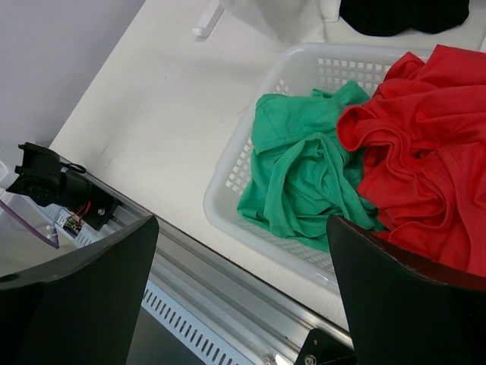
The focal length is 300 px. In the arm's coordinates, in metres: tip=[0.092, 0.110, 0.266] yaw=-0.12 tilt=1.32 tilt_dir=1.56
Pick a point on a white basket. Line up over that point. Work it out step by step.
White basket: pixel (324, 66)
Where the gripper would land: (308, 265)
Error right in the picture ≈ 0.039 m
Error up in the picture ≈ 0.251 m
Picture right, in the arm's axes = (cos(yaw), sin(yaw)) = (cos(-0.12), sin(-0.12)) = (0.993, -0.120)
Picture up, in the arm's axes = (-sin(yaw), cos(yaw)) = (0.120, 0.993)
Move = error right · picture right + error up · picture up = 0.039 · (0.993, -0.120) + 0.251 · (0.120, 0.993) = (0.069, 0.245) m
New position = tip + move = (0.092, 0.110) + (0.069, 0.245) = (0.161, 0.355) m
Distance to move = √(0.069² + 0.245²) = 0.255 m
Lined up already (within 0.02 m)? 0.255 ≥ 0.02, so no
